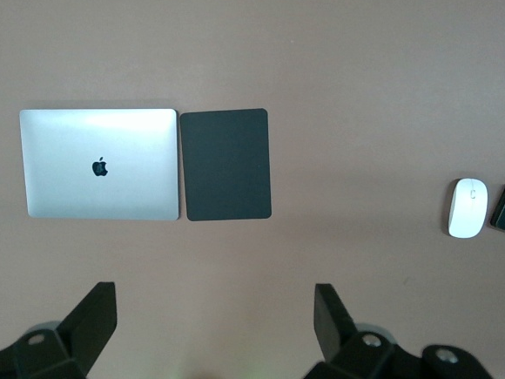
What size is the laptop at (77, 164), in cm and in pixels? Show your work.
Actual size: about 30.5 cm
Edges: (23, 164), (178, 164)
Size in pixels = 178 - 23 = 155 px
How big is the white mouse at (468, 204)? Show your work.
Actual size: about 11.3 cm
Edges: (464, 238), (472, 179)
Size in pixels = sqrt((472 - 464)^2 + (238 - 179)^2) = 60 px
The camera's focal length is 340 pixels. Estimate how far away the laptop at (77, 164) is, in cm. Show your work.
Distance = focal length * actual size / size in pixels = 340 * 30.5 / 155 = 66.9 cm
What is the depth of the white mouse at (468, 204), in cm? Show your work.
Distance = focal length * actual size / size in pixels = 340 * 11.3 / 60 = 64.0 cm
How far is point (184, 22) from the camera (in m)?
0.61
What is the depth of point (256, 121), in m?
0.63
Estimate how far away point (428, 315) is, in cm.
66.6
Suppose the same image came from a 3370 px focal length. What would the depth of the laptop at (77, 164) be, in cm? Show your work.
Distance = focal length * actual size / size in pixels = 3370 * 30.5 / 155 = 663.1 cm
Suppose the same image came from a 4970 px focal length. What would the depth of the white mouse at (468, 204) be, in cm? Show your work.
Distance = focal length * actual size / size in pixels = 4970 * 11.3 / 60 = 936.0 cm
